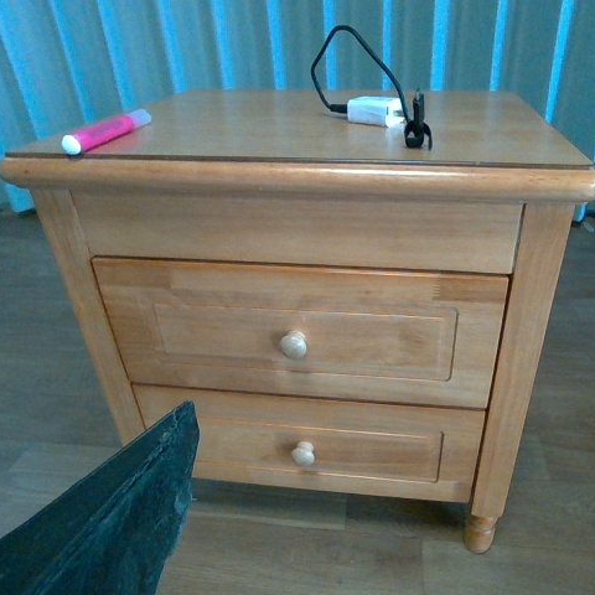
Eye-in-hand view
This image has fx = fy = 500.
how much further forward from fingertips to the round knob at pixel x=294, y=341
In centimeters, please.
29.6
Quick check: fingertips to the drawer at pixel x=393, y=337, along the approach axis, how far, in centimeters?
29.9
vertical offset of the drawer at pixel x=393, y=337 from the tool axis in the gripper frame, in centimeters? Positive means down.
18.3
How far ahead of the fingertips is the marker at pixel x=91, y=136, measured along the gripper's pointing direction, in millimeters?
354
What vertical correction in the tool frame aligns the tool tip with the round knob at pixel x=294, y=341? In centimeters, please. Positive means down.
18.5
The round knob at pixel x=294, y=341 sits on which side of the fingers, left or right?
left
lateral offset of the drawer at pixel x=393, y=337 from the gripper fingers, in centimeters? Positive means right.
2.9
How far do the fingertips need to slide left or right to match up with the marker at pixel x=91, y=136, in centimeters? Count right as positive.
-23.0
